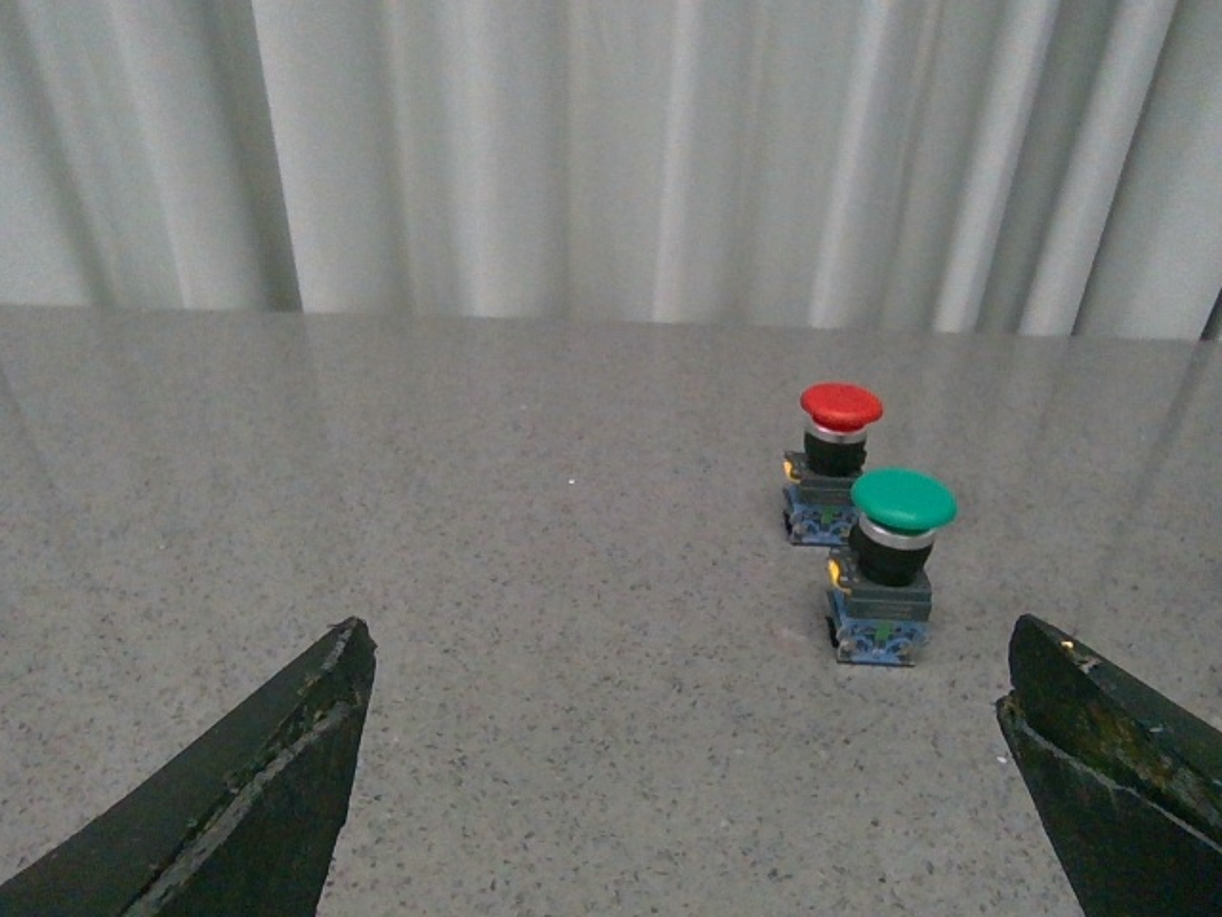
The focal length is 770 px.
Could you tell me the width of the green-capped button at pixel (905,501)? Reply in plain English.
Something like 3.5 cm.

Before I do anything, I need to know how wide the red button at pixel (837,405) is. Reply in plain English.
My estimate is 3.5 cm.

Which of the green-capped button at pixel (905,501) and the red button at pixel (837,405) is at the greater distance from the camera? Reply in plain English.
The red button, it's more distant.

